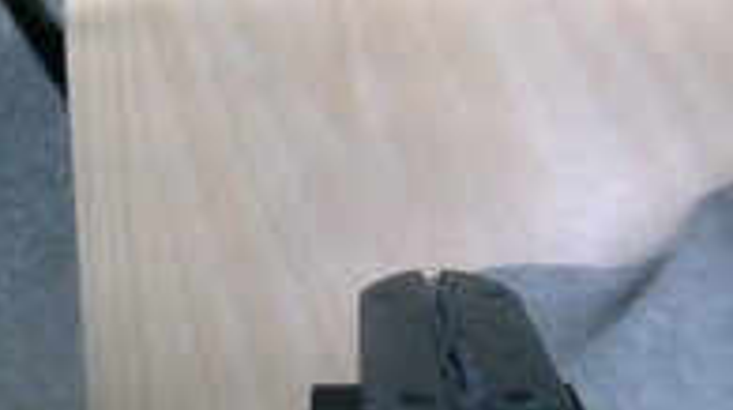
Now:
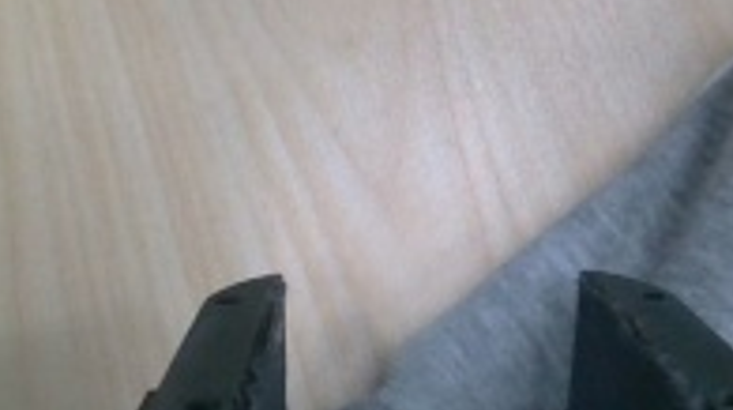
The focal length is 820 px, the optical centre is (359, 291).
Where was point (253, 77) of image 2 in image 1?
[322, 282]
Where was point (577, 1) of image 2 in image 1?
[571, 207]
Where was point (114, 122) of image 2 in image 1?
[219, 323]
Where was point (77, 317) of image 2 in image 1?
out of view
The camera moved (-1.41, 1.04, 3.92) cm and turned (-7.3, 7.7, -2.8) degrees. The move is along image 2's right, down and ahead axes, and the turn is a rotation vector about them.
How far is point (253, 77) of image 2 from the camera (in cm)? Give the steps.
In image 1: (322, 282)
Lens distortion: small
With the camera's turn undone = (322, 282) rotated by (7.3, -7.7, 2.8) degrees = (212, 171)
Disparity in y = 171 - 77 = 94 px
Pixels from centre = 171 - 291 = -120 px
Depth = (focal length * move down - pixels from centre * move ahead) / disparity = (820 * 1.04 - (-120) * 3.92) / 94 = (852.8 - (-470.4)) / 94 = 1323.2 / 94 = 14.1 cm
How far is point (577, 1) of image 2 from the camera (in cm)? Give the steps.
In image 1: (571, 207)
Lens distortion: small
With the camera's turn undone = (571, 207) rotated by (7.3, -7.7, 2.8) degrees = (466, 111)
Disparity in x = 466 - 577 = -111 px
Pixels from centre = 466 - 359 = 107 px
Depth = (focal length * move right - pixels from centre * move ahead) / disparity = (820 * (-1.41) - 107 * 3.92) / (-111) = (-1156.2 - 419.44) / (-111) = -1575.64 / (-111) = 14.2 cm
